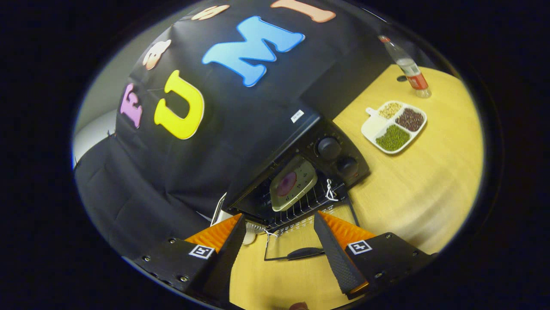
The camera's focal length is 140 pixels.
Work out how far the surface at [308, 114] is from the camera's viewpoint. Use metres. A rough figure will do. Approximately 0.23 metres
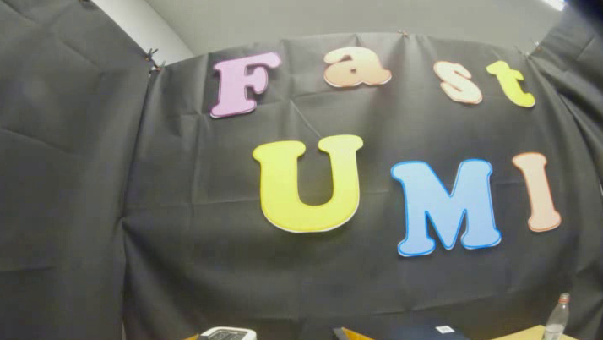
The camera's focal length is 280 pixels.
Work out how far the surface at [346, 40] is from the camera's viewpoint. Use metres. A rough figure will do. Approximately 1.12 metres
